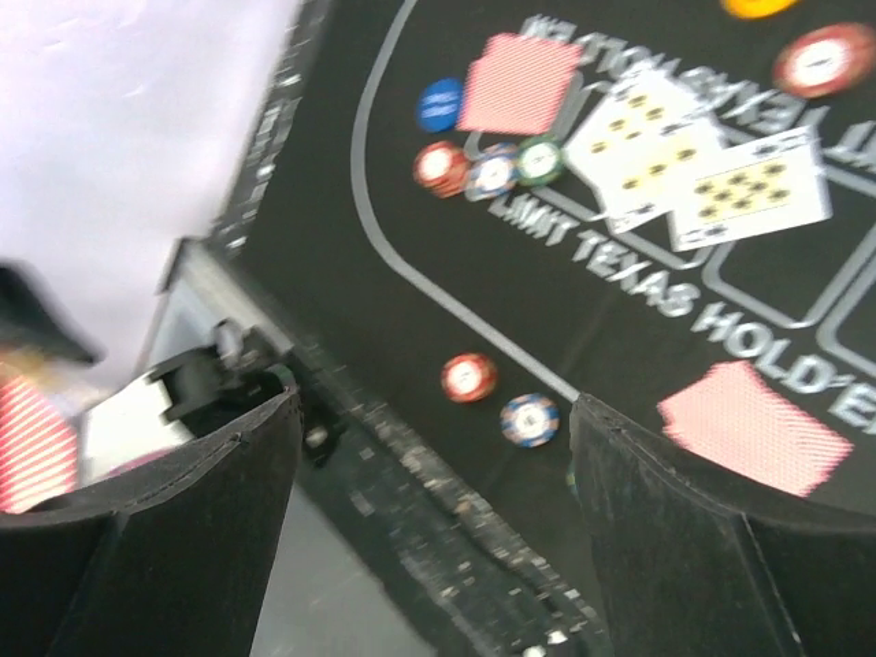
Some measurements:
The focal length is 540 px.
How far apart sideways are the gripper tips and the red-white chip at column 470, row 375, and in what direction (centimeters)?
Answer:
right 2.8
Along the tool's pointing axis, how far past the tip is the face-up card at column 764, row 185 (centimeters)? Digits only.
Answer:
22.4
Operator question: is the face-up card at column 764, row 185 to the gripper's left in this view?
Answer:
nope
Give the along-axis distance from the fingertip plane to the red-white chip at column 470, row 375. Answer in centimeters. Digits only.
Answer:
19.2
